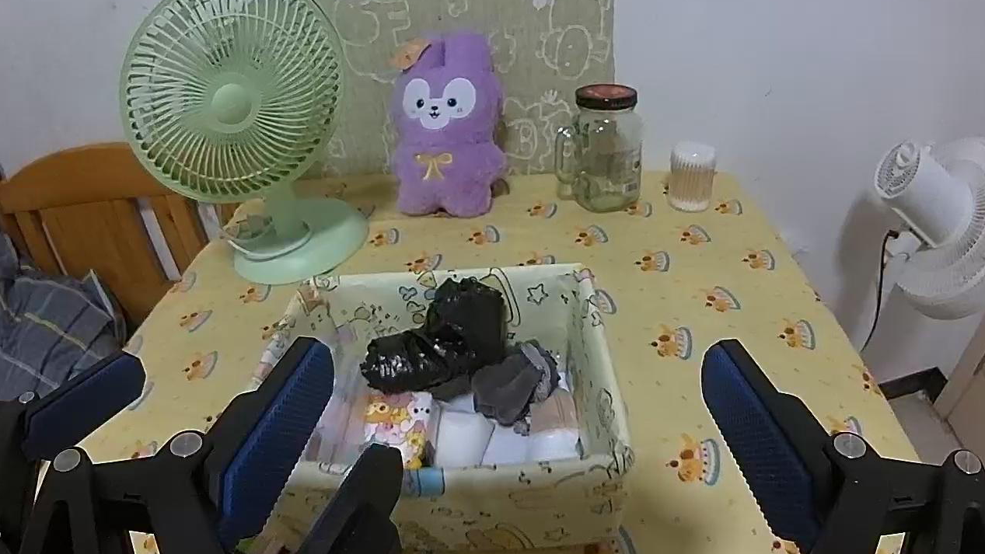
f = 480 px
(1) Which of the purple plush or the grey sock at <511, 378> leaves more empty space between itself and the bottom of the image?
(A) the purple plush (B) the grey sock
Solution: A
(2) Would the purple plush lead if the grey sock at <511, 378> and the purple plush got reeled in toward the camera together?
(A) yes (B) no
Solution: B
